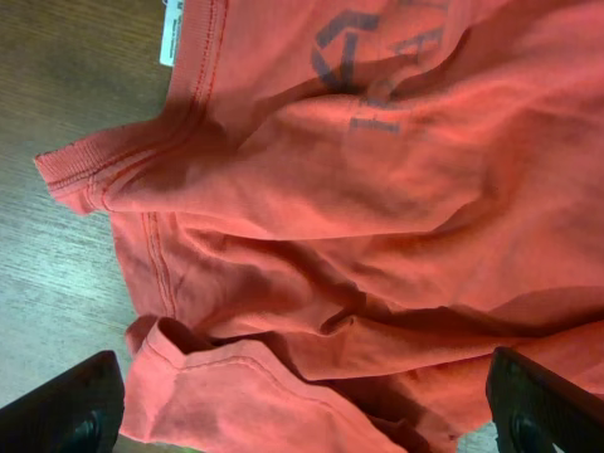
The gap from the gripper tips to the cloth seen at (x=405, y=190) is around 12.1 cm.
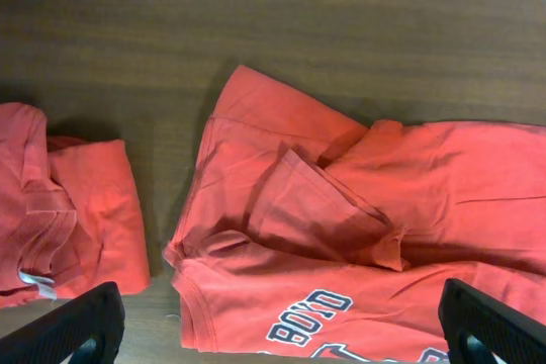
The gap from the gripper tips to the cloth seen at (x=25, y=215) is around 37.1 cm.
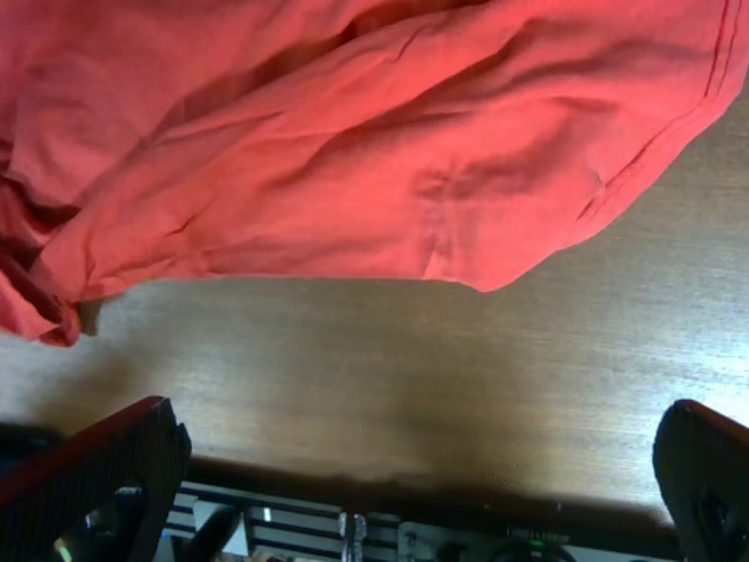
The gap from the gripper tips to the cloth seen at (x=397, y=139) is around 21.8 cm.
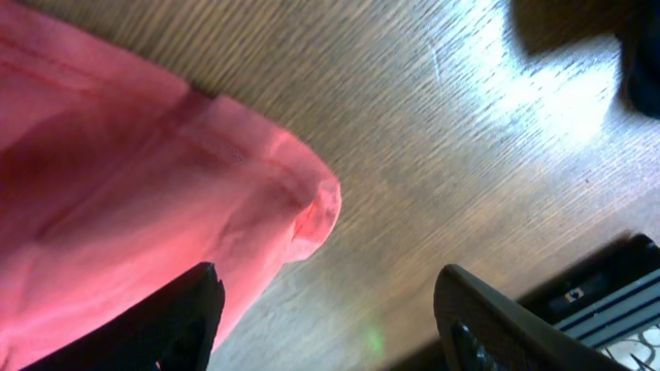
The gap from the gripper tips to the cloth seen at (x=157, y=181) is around 8.7 cm.
